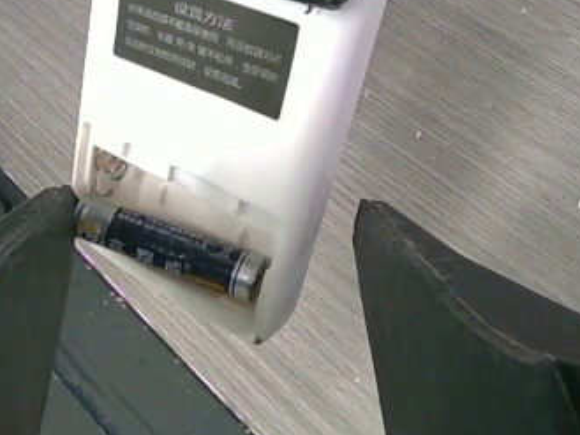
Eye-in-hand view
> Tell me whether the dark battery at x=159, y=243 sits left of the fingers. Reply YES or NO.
YES
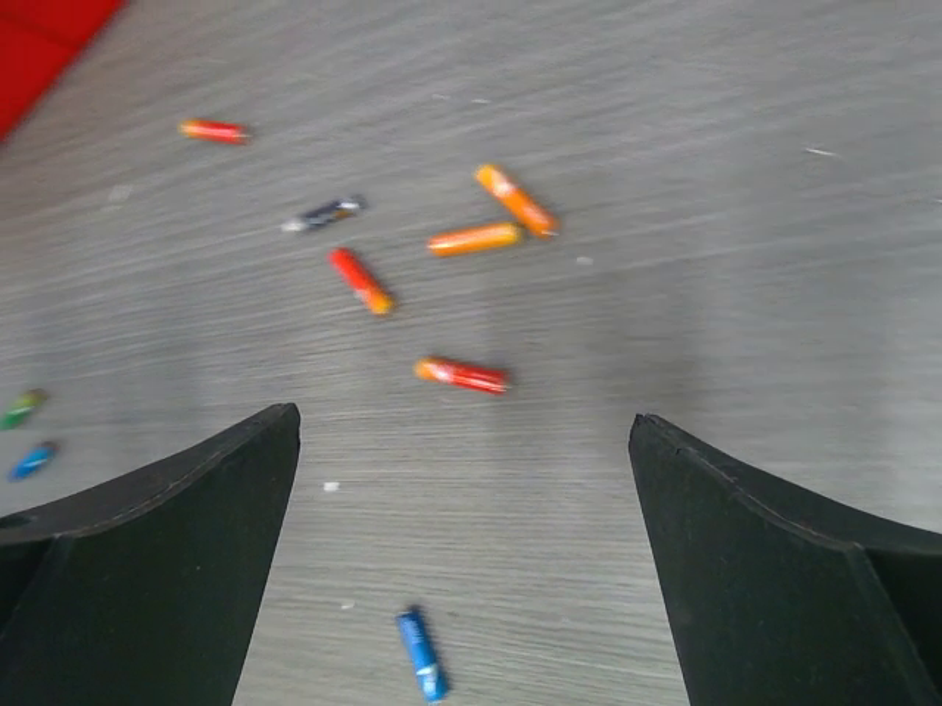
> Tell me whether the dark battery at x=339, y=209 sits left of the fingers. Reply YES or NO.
YES
